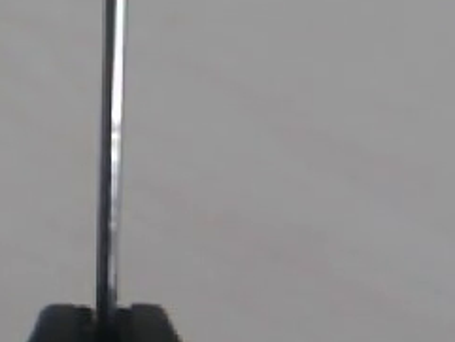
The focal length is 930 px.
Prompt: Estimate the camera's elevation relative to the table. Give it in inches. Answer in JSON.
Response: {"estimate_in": 9.7}

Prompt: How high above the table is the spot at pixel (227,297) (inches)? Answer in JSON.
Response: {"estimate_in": 0.0}

